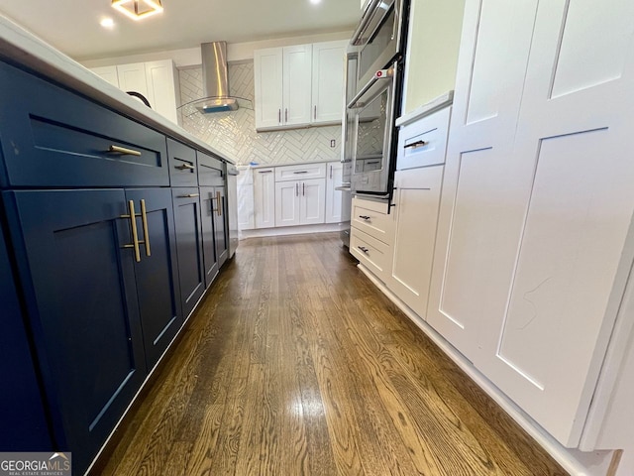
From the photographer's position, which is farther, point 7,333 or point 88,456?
point 88,456

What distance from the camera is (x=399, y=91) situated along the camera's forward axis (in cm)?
133

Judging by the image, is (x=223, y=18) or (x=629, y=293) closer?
(x=629, y=293)

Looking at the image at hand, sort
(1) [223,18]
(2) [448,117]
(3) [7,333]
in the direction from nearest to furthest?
(3) [7,333] → (2) [448,117] → (1) [223,18]

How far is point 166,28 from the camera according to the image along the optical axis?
9.80ft

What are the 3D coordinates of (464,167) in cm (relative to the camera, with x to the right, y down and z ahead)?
(52, -25, 89)

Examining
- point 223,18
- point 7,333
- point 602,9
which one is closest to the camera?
point 7,333

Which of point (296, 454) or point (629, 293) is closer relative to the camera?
point (629, 293)

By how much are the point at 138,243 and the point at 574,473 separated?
125 centimetres

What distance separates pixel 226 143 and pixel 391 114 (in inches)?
121

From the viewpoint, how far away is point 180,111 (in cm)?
366

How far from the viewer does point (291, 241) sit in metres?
3.15

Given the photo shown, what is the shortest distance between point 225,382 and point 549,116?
1234 mm

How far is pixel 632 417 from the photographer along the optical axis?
514mm

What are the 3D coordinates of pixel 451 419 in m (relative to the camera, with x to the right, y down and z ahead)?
(0.40, 0.54, 0.75)

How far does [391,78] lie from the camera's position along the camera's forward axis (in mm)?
1345

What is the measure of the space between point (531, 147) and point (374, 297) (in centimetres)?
111

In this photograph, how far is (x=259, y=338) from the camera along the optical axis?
3.77 feet

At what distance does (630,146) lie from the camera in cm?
46

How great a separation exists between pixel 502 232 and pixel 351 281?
118 centimetres

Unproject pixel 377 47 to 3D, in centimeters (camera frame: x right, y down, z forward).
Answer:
(39, -122, 159)

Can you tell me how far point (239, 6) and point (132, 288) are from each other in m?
3.31

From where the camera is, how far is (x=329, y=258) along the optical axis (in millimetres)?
2398
